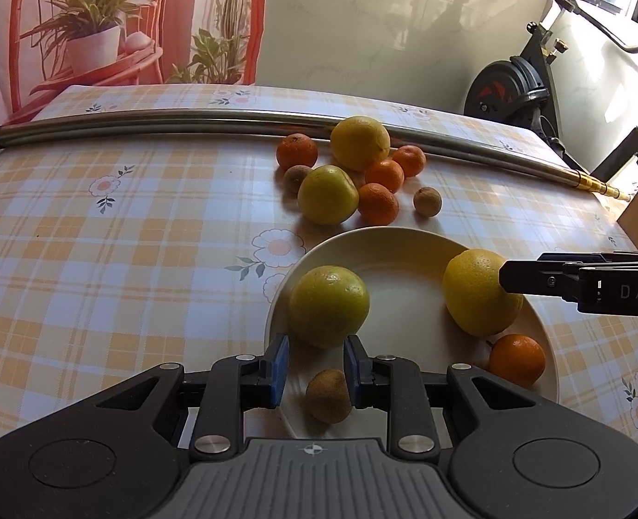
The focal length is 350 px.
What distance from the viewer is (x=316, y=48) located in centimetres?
123.1

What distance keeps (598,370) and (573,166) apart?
2.969ft

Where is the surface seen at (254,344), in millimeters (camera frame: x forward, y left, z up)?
(202, 39, -51)

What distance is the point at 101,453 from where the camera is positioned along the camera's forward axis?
5.0cm

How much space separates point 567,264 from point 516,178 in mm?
322

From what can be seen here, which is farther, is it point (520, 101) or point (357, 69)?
point (357, 69)

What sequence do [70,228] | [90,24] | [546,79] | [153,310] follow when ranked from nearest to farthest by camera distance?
[153,310]
[70,228]
[90,24]
[546,79]

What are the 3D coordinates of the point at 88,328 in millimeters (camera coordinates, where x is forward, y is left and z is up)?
(183, 148, -44)

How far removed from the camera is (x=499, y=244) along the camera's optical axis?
31.1 cm

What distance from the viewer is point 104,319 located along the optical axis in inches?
7.48

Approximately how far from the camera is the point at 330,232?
0.279 m

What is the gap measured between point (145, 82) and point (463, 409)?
0.903 meters

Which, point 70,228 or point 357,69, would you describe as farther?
point 357,69

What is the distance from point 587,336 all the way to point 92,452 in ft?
1.183

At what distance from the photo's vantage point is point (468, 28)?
1.203 meters

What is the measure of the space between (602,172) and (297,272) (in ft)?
3.315

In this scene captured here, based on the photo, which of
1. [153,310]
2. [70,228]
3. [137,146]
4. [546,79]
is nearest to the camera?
[153,310]

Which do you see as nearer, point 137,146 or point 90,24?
point 137,146

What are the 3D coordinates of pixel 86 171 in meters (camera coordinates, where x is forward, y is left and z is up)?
(0.279, 0.230, 0.087)

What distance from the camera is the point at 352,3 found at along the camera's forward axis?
1102 mm

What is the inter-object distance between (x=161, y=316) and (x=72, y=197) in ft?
0.541

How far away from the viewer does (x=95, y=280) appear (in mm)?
207

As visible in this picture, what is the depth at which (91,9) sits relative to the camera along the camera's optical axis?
1.423 ft
